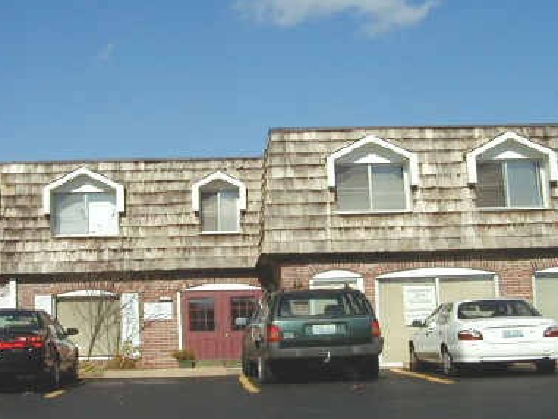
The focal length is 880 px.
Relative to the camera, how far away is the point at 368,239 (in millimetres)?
21415

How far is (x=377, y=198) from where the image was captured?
22213 mm

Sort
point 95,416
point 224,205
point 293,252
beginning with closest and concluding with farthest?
point 95,416, point 293,252, point 224,205

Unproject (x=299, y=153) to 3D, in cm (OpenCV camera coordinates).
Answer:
(51, -140, 2198)

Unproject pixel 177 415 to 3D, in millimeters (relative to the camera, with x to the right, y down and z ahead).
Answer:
(-1132, 2305, 9867)

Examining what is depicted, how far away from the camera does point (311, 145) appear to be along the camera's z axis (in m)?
22.1

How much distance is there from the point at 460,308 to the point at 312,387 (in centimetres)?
357

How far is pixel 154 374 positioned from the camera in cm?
1930

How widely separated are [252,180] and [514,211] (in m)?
7.26

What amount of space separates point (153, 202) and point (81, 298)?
3.28 meters

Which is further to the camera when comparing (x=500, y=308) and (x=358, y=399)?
(x=500, y=308)

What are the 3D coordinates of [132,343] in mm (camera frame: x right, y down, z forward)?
(-3932, 3599, 23611)

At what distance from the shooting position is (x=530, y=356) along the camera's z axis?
14.4 metres

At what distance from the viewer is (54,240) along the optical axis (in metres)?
23.9

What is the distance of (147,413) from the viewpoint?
399 inches

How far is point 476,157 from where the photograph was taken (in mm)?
22318

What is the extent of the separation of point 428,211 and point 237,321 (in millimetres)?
7740

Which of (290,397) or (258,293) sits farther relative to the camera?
(258,293)

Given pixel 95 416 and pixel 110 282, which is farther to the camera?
pixel 110 282

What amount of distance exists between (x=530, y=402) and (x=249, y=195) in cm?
1533

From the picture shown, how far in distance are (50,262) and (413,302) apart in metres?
9.69

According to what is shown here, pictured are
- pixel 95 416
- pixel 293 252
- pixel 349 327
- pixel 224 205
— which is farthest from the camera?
pixel 224 205

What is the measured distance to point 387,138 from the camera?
22481 mm
